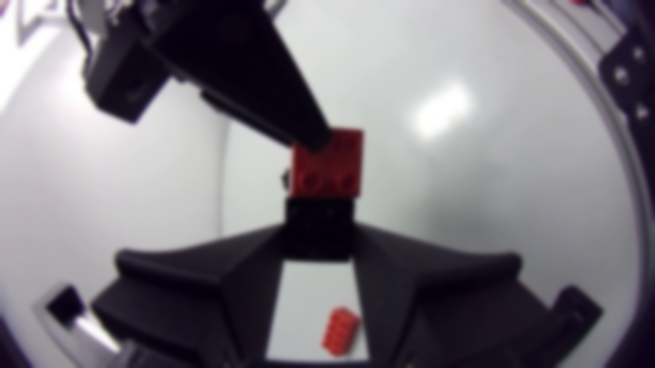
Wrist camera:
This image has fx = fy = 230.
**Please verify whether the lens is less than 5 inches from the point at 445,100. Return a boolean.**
false

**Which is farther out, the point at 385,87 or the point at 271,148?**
point at 271,148

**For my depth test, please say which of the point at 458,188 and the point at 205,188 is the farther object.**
point at 205,188

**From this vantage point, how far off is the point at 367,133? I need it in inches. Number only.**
11.2

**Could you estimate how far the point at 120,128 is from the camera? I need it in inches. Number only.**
24.9

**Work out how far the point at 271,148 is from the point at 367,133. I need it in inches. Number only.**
10.8

